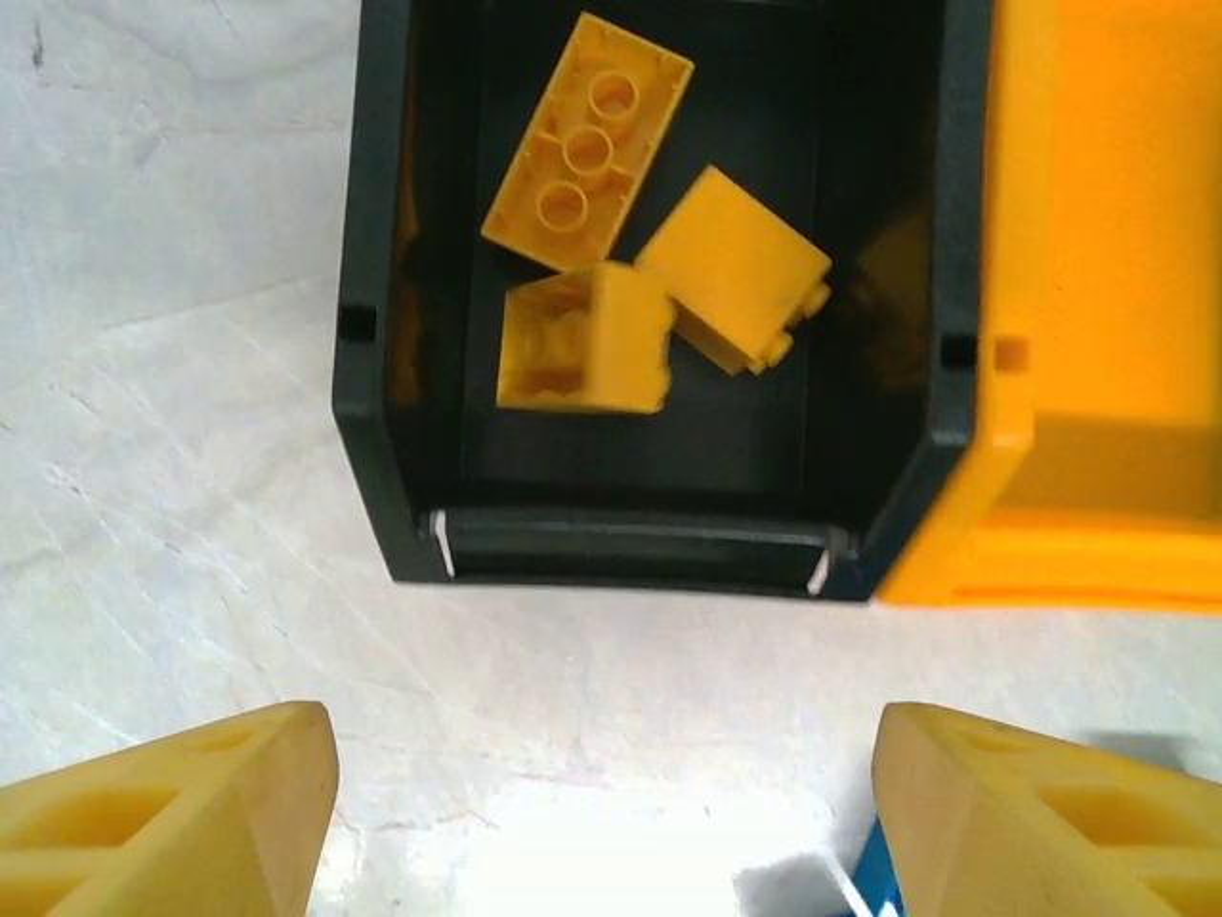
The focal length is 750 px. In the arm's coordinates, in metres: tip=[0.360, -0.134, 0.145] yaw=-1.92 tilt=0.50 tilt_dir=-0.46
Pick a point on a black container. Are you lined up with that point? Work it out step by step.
Black container: pixel (373, 287)
Where the gripper would land: (577, 602)
Offset right in the picture ≈ -0.040 m
Offset up in the picture ≈ 0.069 m
Picture right, in the arm's axes = (cos(yaw), sin(yaw)) = (cos(-1.92), sin(-1.92)) = (-0.342, -0.940)
Picture up, in the arm's axes = (-sin(yaw), cos(yaw)) = (0.940, -0.342)
Move = offset right × picture right + offset up × picture up = -0.040 × (-0.342, -0.940) + 0.069 × (0.940, -0.342) = (0.079, 0.014) m
New position = tip + move = (0.360, -0.134) + (0.079, 0.014) = (0.439, -0.120) m
Length of the move = √(0.079² + 0.014²) = 0.080 m
Lined up (within 0.02 m)? 0.080 ≥ 0.02, so no
